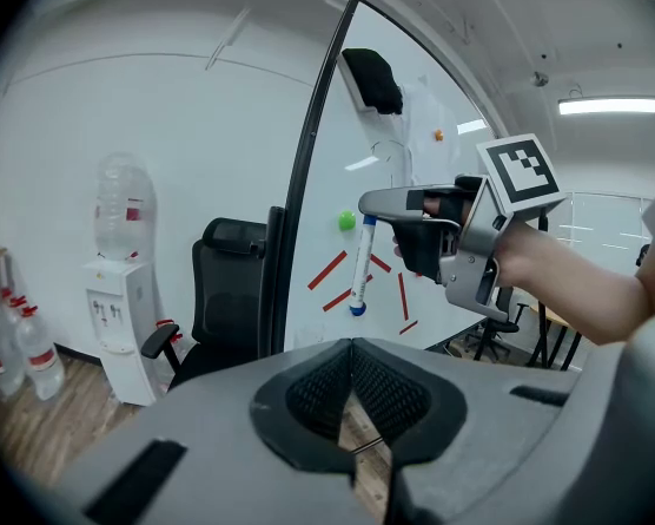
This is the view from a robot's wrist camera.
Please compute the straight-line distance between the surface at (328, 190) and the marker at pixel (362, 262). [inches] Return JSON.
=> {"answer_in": 4.8}
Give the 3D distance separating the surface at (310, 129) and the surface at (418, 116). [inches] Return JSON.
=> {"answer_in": 10.2}
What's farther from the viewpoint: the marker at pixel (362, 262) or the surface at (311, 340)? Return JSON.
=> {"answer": "surface at (311, 340)"}
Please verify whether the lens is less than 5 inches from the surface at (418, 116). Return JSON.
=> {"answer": false}
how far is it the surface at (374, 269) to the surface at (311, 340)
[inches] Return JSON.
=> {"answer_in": 6.4}
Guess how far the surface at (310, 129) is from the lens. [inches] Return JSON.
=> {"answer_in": 8.4}
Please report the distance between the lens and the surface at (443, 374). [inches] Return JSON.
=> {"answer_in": 2.3}
